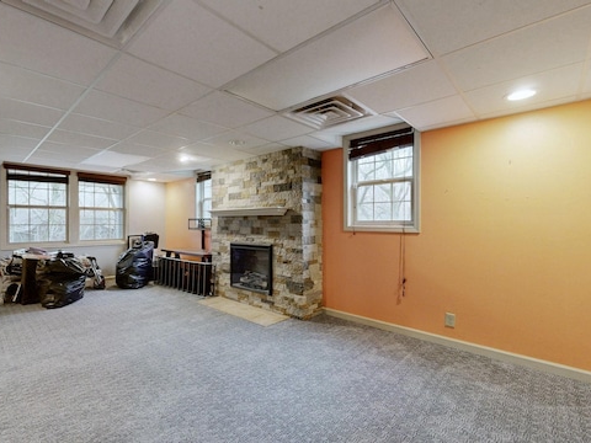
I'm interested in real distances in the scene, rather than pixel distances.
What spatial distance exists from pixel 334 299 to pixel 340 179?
5.47 feet

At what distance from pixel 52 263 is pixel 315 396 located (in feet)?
14.9

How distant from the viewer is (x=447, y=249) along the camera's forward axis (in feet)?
10.9

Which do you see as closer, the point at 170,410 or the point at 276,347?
the point at 170,410

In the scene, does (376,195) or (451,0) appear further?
(376,195)

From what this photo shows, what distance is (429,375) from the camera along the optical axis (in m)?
2.67

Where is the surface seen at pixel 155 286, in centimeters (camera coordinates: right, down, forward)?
(-284, 131, 599)

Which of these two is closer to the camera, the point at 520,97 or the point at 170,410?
the point at 170,410

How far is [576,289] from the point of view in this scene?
2710 millimetres

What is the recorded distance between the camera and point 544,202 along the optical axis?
285cm

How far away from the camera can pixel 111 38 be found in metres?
1.71

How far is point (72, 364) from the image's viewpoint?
265cm

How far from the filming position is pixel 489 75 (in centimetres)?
224

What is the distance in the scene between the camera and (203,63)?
6.46 feet

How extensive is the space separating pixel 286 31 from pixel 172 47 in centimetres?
69

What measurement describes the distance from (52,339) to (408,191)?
14.3ft

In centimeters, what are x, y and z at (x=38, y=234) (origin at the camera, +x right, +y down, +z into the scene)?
(-497, 25, 558)

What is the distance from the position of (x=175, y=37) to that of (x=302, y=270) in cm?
305

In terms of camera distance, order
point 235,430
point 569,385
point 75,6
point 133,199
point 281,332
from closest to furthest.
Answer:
point 75,6
point 235,430
point 569,385
point 281,332
point 133,199

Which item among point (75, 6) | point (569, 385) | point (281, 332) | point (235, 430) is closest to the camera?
point (75, 6)

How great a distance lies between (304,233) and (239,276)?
1.50 metres

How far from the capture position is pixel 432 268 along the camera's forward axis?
3412 mm

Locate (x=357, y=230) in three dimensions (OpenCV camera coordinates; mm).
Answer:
(789, 122, 4010)
